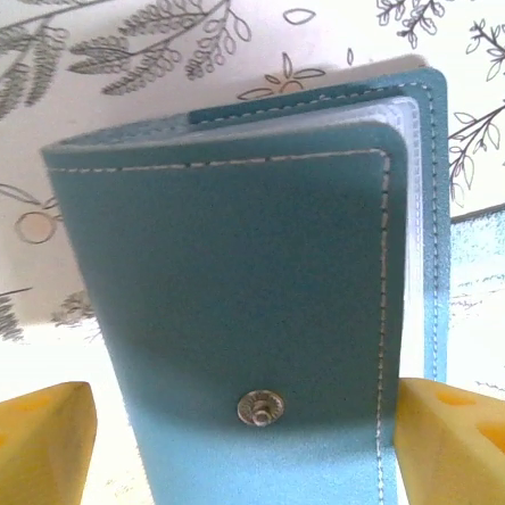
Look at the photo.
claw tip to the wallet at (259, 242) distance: 3.9 centimetres
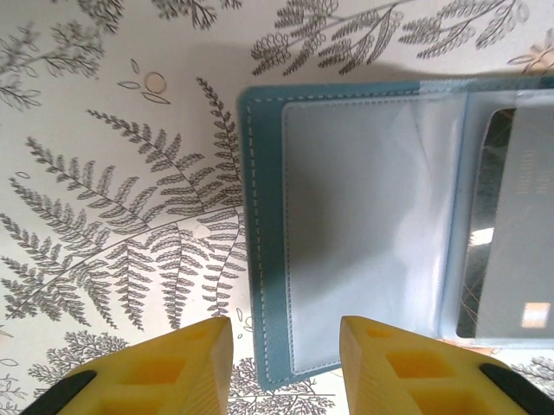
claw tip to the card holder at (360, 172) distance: 5.2 centimetres
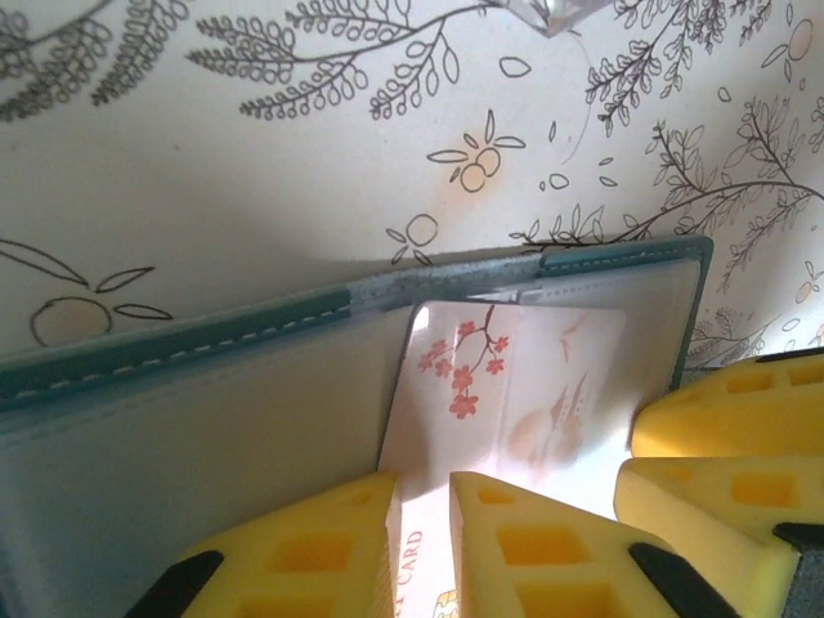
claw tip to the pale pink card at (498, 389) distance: 2.4 centimetres
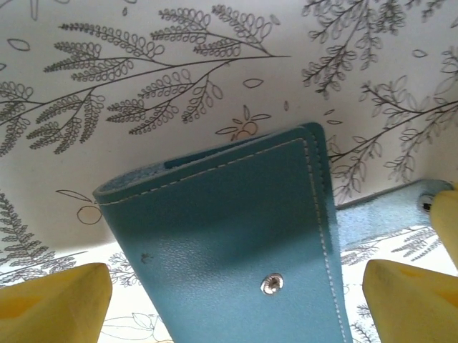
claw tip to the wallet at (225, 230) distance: 1.7 centimetres
